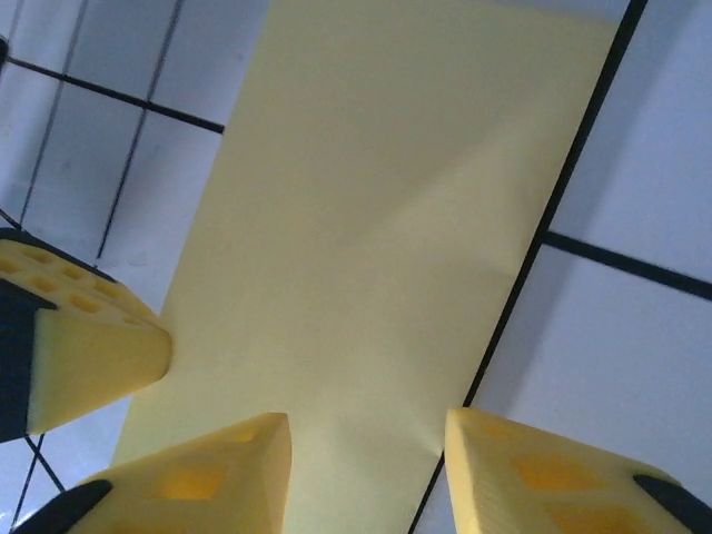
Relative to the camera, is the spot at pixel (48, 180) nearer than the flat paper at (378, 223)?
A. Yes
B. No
B
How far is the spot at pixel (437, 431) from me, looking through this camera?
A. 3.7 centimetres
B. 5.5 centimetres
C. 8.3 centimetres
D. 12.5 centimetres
D
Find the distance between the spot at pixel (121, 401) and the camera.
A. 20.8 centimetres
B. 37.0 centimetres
A
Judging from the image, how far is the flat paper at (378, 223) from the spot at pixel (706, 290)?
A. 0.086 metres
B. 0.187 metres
A
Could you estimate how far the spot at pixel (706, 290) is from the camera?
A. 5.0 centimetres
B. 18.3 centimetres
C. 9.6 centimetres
C
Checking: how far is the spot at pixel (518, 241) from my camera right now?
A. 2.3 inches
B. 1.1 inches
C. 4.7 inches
C
